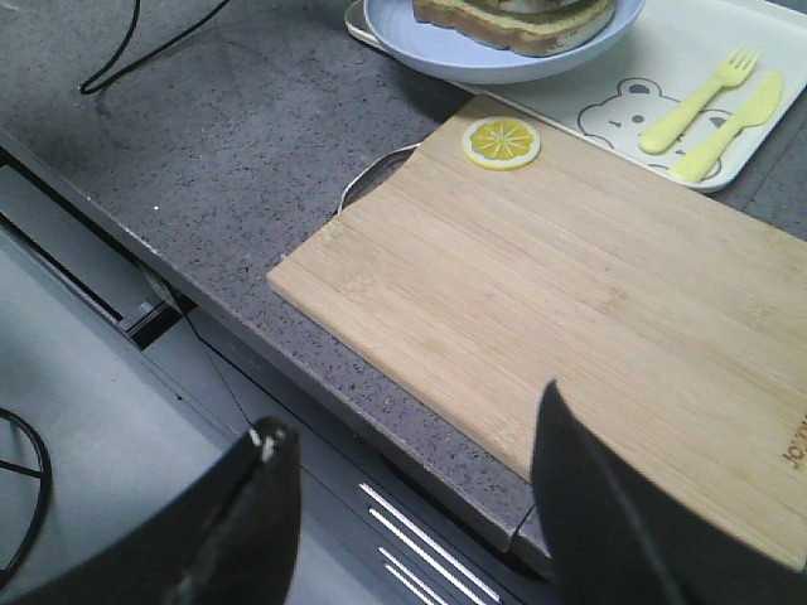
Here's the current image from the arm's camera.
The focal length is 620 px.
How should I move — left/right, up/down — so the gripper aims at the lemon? Right by 69mm, up by 10mm
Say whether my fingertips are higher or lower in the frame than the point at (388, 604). Higher
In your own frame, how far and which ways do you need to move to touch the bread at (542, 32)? Right by 104mm, up by 86mm, forward by 422mm
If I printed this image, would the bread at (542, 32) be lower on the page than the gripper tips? No
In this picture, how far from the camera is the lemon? ~467mm
